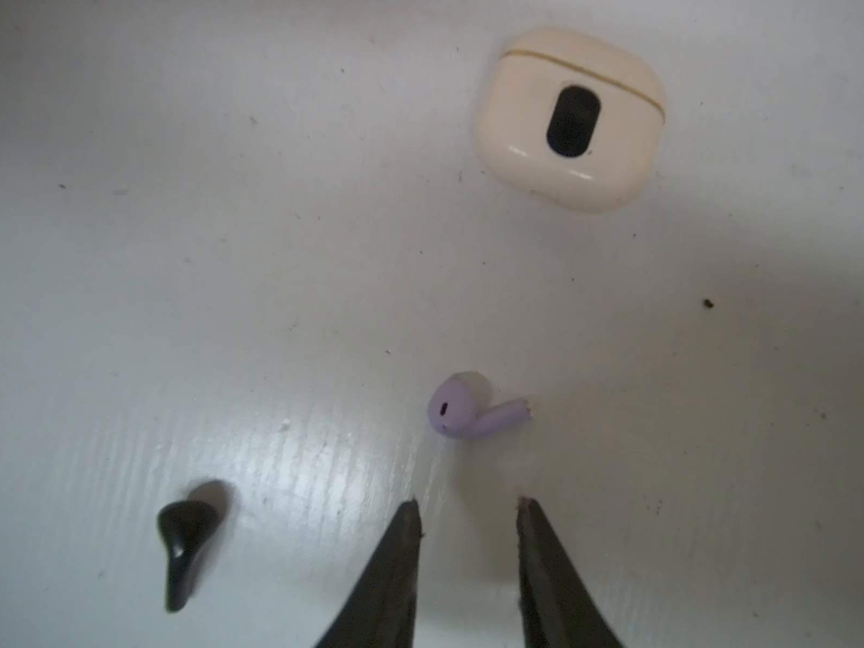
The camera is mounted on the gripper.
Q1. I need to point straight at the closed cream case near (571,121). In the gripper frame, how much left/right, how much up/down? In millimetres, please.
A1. Right: 29 millimetres, then up: 88 millimetres

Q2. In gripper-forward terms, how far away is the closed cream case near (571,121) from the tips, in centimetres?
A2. 5.3 centimetres

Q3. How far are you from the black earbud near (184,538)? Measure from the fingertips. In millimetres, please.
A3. 82 millimetres

